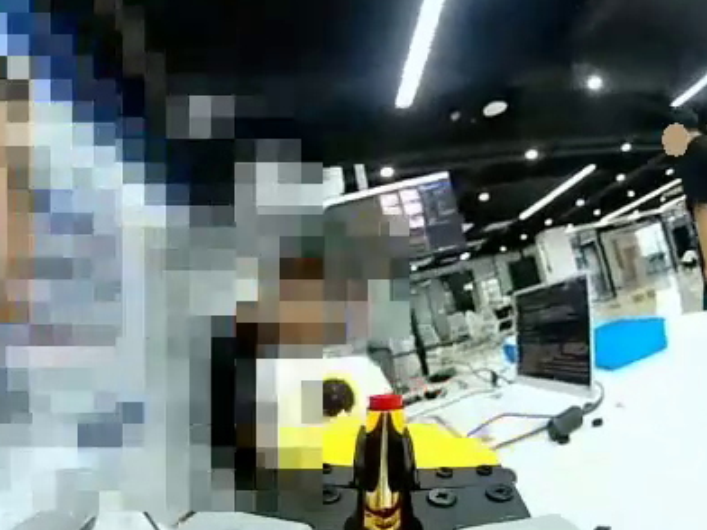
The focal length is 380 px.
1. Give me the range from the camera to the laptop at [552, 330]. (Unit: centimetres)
About 73.2 centimetres.
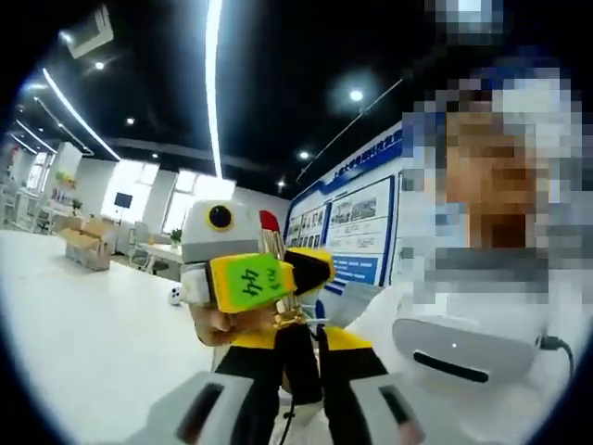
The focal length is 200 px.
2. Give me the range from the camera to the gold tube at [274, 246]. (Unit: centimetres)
About 10.5 centimetres.
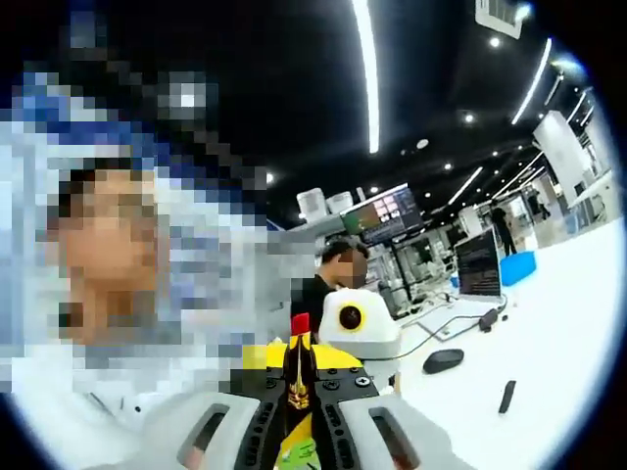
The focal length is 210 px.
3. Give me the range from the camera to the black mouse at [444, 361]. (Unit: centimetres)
About 30.9 centimetres.
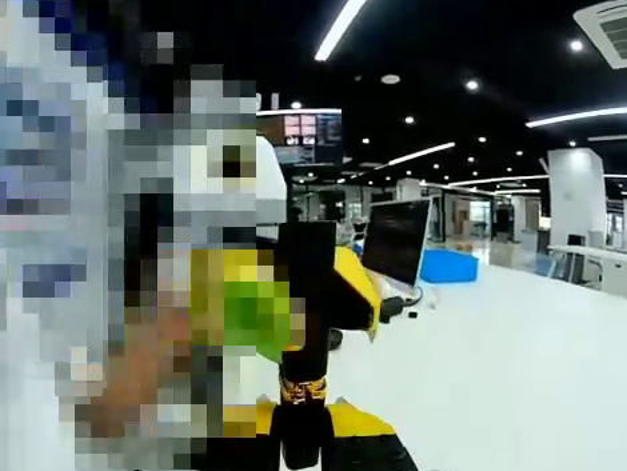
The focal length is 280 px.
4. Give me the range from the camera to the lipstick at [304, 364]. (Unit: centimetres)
About 8.3 centimetres.
